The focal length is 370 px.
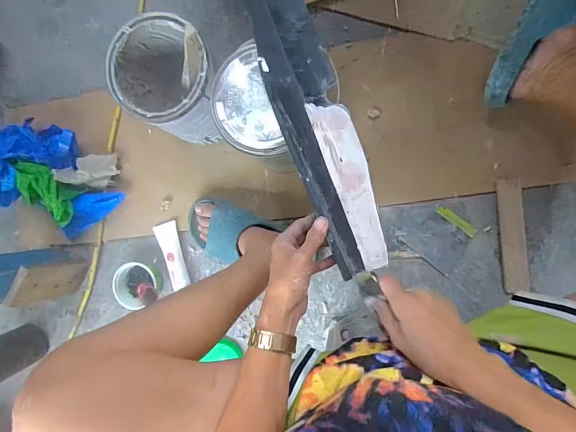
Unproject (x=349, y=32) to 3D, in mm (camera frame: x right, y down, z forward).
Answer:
(118, -354, 721)

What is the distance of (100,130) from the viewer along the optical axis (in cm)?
86.1

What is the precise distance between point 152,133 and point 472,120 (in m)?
0.625

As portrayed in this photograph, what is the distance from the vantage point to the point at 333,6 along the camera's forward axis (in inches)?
27.90

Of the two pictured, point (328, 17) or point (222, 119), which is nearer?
point (222, 119)

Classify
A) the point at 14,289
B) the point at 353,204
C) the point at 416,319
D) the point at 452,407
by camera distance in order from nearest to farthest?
the point at 452,407 < the point at 416,319 < the point at 353,204 < the point at 14,289

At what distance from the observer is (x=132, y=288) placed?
2.608 ft

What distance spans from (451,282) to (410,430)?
1.568ft

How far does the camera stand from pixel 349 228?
482mm

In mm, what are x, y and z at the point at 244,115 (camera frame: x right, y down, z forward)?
(-63, -146, 545)

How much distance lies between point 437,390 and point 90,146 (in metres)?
0.871

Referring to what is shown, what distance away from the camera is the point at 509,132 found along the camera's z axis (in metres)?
0.656

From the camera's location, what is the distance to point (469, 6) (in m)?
0.676

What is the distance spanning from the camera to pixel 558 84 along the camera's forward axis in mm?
570

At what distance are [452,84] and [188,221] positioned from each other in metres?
0.567

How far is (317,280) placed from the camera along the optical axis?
73.6 cm

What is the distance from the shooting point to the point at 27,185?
0.724 m

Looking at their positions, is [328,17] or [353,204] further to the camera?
[328,17]

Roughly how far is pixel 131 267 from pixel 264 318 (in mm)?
477

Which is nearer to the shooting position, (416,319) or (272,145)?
(416,319)

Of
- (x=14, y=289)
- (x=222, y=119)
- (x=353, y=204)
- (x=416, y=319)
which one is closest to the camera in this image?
(x=416, y=319)

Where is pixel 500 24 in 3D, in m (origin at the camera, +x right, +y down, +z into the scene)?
(0.379, -0.342, 0.665)

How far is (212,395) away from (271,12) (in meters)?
0.489
